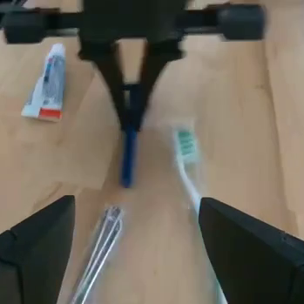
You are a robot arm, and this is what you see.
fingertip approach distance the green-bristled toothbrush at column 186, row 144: 13.4 centimetres.
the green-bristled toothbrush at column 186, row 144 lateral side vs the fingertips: Right.
